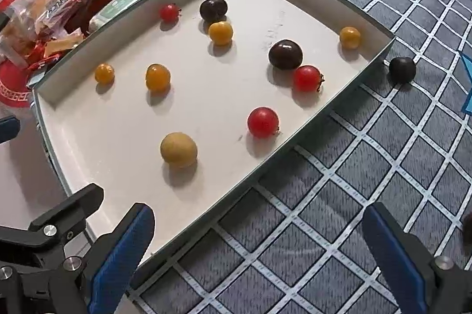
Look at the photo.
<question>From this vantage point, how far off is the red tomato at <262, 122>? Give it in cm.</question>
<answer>19.4 cm from the camera.</answer>
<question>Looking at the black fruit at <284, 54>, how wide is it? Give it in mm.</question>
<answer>Something like 28 mm.</answer>
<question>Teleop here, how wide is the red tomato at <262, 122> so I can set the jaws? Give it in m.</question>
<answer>Probably around 0.022 m.</answer>
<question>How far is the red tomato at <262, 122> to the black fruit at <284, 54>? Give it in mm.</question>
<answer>Straight line: 64 mm.</answer>
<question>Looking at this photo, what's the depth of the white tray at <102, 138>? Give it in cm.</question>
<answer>It's roughly 21.4 cm from the lens.</answer>
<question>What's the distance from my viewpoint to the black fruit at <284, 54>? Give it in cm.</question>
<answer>Somewhere near 21.7 cm.</answer>
